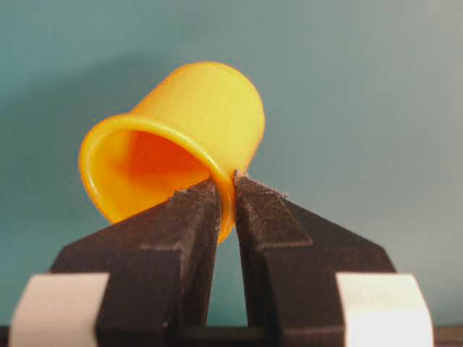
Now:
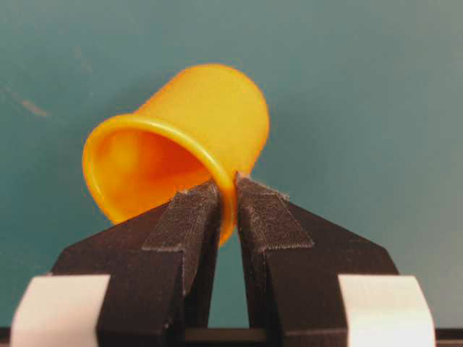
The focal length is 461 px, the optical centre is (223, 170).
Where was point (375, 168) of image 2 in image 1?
[311, 103]
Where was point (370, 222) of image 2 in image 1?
[287, 161]
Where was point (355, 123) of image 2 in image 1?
[305, 48]
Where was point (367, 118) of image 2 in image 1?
[319, 45]
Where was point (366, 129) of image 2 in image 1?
[315, 57]
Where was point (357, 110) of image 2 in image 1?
[312, 34]
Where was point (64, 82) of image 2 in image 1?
out of view
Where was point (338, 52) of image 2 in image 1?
out of view
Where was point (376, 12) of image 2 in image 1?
out of view
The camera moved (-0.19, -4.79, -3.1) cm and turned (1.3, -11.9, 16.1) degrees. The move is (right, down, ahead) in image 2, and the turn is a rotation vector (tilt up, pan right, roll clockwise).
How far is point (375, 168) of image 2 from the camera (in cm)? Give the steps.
In image 1: (311, 103)
Lens distortion: small
Corrected for the turn = (311, 103) rotated by (-1.3, 11.9, -16.1) degrees = (391, 73)
Disparity in y = 73 - 168 = -95 px
Pixels from centre = 73 - 170 = -97 px
Depth = (focal length * move down - pixels from centre * move ahead) / disparity = (461 * (-4.79) - (-97) * (-3.1)) / (-95) = (-2208.19 - 300.7) / (-95) = -2508.89 / (-95) = 26.4 cm
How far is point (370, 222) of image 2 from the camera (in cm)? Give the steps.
In image 1: (287, 161)
Lens distortion: small
Corrected for the turn = (287, 161) rotated by (-1.3, 11.9, -16.1) degrees = (384, 139)
Disparity in y = 139 - 222 = -83 px
Pixels from centre = 139 - 170 = -31 px
Depth = (focal length * move down - pixels from centre * move ahead) / disparity = (461 * (-4.79) - (-31) * (-3.1)) / (-83) = (-2208.19 - 96.1) / (-83) = -2304.29 / (-83) = 27.8 cm
